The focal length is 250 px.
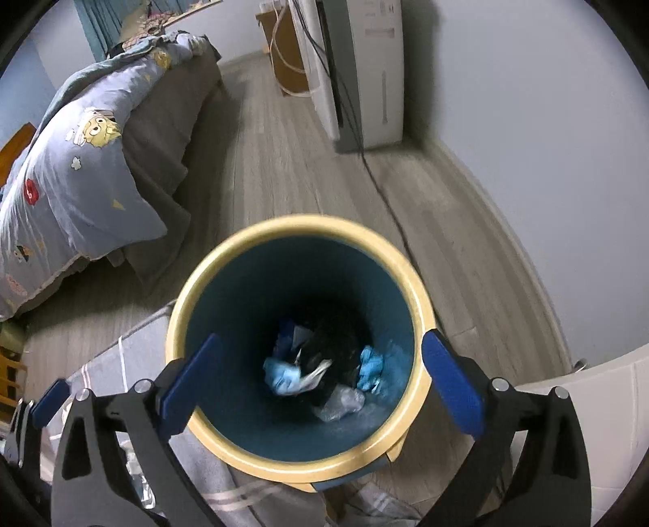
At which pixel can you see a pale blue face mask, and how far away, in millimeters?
(284,375), 318 millimeters

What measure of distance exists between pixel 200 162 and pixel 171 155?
10.22 inches

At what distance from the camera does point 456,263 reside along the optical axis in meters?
0.488

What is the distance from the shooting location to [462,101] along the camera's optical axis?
41.6cm

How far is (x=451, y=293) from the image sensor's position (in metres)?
0.459

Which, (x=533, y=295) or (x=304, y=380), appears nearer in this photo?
(x=304, y=380)

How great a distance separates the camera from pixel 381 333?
1.128 ft

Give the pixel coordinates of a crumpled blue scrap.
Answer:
(370, 365)

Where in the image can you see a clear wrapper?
(340,403)

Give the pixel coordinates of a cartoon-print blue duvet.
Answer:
(78, 178)

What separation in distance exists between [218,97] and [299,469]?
1852 mm

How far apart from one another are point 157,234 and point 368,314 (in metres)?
0.465

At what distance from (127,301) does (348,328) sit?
2.150 ft

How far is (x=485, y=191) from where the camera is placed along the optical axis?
0.472 metres

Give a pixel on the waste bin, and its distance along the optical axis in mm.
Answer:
[421,307], 197 mm

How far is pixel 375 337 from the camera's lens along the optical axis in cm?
37.7

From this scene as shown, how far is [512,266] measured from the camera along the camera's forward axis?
422 millimetres

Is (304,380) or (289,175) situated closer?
(304,380)

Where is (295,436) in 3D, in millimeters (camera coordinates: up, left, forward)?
(-207, 32, 250)

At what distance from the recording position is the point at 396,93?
562mm

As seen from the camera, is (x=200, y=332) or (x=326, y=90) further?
(x=326, y=90)

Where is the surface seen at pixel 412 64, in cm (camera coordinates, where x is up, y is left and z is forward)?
(58.4, -26.4, 51.3)
